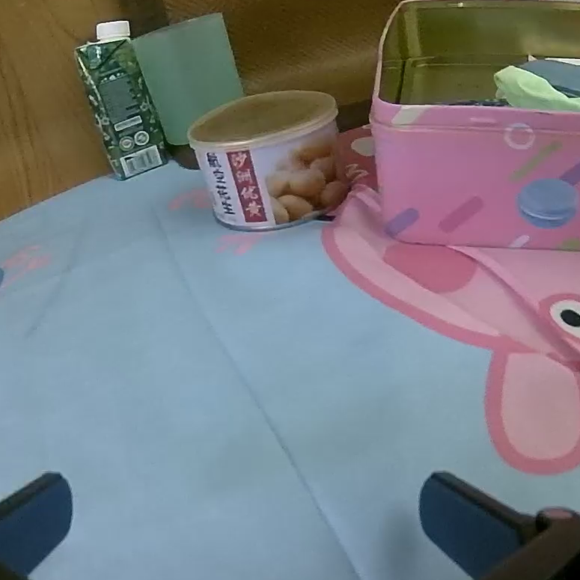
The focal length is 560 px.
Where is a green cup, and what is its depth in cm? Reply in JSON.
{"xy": [188, 74], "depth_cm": 41.2}
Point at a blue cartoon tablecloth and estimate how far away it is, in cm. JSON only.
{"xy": [203, 343], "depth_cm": 23.8}
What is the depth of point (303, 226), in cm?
29.4
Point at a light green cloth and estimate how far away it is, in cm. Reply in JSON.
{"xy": [536, 91], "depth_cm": 23.5}
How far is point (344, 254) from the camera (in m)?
0.261
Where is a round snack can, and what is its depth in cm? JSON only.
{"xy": [266, 160], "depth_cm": 27.4}
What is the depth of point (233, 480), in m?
0.182
